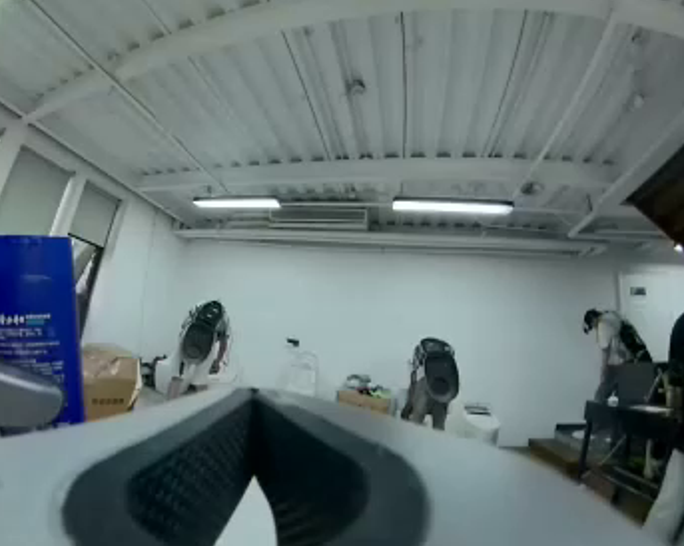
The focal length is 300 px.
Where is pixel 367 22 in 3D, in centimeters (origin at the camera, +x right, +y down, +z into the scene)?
(23.1, -145.6, 147.6)

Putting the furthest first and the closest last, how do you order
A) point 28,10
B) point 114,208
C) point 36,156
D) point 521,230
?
point 521,230 → point 114,208 → point 36,156 → point 28,10

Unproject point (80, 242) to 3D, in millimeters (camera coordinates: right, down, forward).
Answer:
(-3251, -341, 2868)

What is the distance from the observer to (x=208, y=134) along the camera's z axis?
250.8 centimetres

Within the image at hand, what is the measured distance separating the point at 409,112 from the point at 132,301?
4.210 metres

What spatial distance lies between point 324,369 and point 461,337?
5.899 feet

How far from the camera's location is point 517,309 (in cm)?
382.4

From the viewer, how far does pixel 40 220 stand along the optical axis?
223.7 centimetres

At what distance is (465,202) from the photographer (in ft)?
9.285

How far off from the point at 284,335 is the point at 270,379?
0.640 meters

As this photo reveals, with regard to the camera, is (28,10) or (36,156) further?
(36,156)

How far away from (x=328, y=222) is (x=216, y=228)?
183.9cm

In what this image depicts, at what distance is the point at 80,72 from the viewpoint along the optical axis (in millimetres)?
1521

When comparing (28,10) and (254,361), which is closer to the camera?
(28,10)

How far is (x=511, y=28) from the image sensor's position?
1417 mm

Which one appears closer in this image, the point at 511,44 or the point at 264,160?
the point at 511,44

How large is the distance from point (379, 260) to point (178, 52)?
342.8 cm

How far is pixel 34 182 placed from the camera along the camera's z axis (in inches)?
82.05

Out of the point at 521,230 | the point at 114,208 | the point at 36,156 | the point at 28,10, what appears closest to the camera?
the point at 28,10

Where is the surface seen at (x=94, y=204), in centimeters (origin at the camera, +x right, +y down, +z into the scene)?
(-311.2, -85.4, 293.6)

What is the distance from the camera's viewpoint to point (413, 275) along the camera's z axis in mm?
4119

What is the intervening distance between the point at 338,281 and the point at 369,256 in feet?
1.876

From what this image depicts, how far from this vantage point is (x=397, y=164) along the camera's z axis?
109.01 inches
